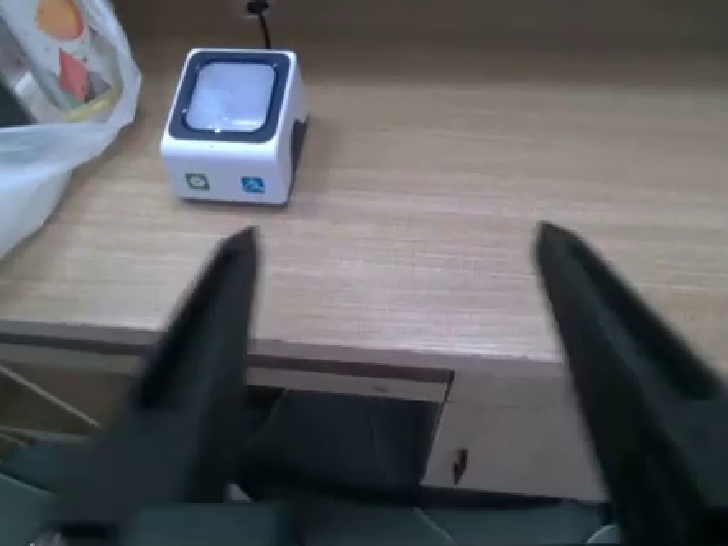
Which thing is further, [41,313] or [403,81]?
[403,81]

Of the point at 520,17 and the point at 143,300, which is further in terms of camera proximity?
the point at 520,17

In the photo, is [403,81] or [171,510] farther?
[403,81]

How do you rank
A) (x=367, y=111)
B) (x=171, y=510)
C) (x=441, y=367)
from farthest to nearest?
(x=367, y=111) → (x=441, y=367) → (x=171, y=510)

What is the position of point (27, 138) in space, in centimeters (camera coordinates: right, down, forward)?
(-27.1, -10.8, 42.3)

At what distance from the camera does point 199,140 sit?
0.39 metres

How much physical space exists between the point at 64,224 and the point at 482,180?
1.126ft

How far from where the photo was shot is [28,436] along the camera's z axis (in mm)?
1004

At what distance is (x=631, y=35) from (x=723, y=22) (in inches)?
3.93

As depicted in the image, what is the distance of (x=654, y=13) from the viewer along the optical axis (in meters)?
0.58

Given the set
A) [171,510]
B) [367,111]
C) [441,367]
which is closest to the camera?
[171,510]

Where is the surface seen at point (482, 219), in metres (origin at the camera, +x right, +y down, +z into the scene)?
(0.094, -0.042, 0.429)

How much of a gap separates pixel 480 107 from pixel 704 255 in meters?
0.22

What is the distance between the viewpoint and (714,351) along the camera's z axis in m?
0.38

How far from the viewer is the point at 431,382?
1.355 ft

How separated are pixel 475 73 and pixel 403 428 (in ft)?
2.24

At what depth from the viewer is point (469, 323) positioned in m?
0.38

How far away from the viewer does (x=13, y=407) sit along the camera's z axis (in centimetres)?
93.7

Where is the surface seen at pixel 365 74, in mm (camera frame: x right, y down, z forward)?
(2, -195, 528)

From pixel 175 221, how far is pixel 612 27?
0.49 m

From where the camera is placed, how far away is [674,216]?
0.43 m

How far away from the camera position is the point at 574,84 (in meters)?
0.52

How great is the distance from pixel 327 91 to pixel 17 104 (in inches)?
10.45
